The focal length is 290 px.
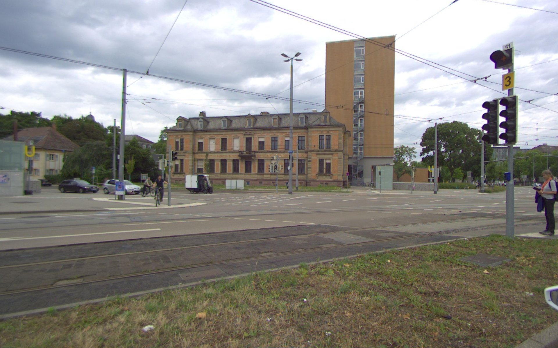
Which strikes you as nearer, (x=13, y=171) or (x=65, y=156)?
(x=13, y=171)

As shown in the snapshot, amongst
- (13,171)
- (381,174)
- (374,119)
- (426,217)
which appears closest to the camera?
(426,217)

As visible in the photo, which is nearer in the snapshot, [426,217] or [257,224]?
[257,224]

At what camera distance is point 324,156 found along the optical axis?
51.1m

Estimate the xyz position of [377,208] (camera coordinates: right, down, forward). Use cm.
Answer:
(507, 166, 1508)

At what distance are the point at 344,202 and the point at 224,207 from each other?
8.03 metres

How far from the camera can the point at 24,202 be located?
14654 mm

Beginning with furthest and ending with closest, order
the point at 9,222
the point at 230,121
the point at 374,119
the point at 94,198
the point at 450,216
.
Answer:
1. the point at 374,119
2. the point at 230,121
3. the point at 94,198
4. the point at 450,216
5. the point at 9,222

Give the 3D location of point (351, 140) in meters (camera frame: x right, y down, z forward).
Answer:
(18.78, -9.17, 76.84)

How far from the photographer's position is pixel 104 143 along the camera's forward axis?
203 feet

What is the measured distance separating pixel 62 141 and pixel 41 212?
223ft

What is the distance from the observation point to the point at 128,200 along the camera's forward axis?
17.7 m

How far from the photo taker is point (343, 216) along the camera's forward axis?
38.0ft

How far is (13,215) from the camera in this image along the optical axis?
36.1 feet

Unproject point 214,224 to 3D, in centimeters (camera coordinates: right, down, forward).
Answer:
(-215, 150, 919)

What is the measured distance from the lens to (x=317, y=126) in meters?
51.3

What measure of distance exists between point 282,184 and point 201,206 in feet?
108

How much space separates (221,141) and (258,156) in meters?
8.73

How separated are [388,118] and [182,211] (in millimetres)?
71563

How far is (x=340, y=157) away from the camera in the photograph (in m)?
53.0

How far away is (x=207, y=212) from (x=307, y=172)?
132 feet

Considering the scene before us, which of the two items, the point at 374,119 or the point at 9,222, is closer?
the point at 9,222

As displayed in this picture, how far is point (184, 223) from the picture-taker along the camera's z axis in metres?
9.35
